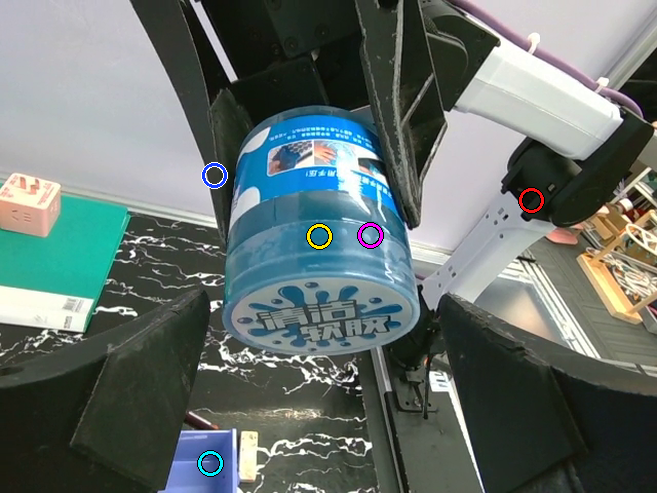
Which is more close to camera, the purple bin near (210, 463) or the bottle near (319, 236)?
The bottle is nearer the lens.
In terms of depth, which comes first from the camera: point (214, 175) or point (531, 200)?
Point (214, 175) is nearer.
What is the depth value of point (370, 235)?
The camera is 4.6 in from point (370, 235).
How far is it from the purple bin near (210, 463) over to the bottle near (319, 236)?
17.5 in
